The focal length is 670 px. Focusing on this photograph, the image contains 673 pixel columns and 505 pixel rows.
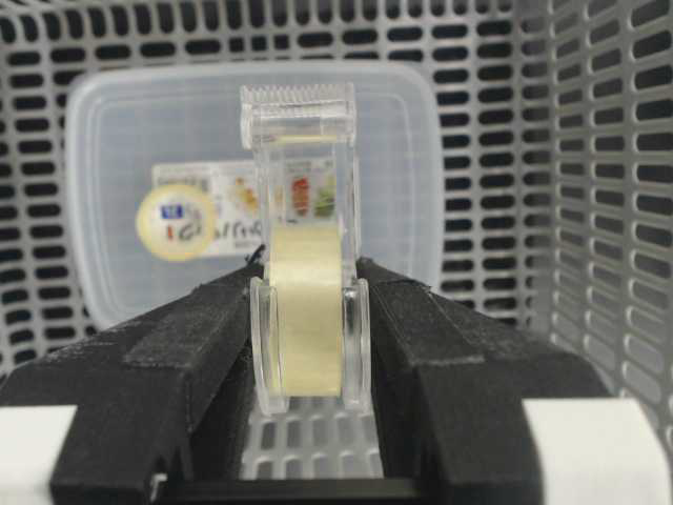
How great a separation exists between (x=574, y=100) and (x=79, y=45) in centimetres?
31.6

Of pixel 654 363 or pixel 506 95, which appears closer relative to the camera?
pixel 654 363

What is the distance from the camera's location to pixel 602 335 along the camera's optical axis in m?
0.40

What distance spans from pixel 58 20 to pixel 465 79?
0.27 meters

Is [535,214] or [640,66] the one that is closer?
[640,66]

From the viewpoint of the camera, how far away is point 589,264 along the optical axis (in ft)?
1.33

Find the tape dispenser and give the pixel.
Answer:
(303, 305)

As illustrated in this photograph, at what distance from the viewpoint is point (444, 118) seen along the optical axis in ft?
1.49

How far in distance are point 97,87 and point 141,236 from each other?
8.4cm

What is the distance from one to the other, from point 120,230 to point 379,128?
156mm

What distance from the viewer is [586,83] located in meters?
0.39

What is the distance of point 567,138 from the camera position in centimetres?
42.1

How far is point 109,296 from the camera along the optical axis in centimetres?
37.9

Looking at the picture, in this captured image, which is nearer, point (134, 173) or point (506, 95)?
point (134, 173)

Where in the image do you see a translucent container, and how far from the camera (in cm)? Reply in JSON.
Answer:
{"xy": [127, 209], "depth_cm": 37.4}

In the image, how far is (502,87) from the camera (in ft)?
1.47

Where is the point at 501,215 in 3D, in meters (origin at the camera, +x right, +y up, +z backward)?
(0.121, 0.023, -0.458)

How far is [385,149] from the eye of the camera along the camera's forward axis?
0.38 meters

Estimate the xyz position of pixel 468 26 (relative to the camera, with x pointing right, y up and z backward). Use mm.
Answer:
(94, 145, -437)
